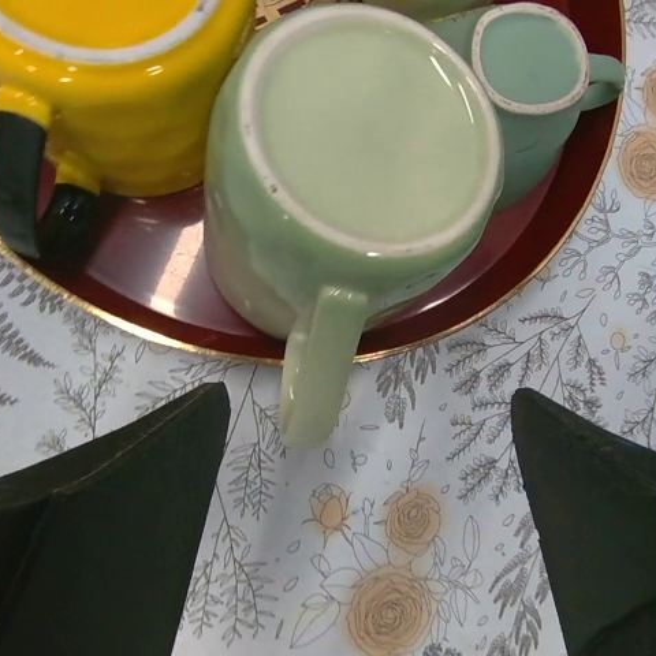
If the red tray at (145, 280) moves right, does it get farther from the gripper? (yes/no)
No.
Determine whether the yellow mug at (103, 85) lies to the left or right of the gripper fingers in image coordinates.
Left.
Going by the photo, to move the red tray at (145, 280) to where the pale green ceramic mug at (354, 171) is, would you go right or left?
Right.
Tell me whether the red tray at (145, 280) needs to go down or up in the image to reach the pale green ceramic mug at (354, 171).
Up.
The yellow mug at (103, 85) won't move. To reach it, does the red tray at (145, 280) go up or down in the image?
Up.
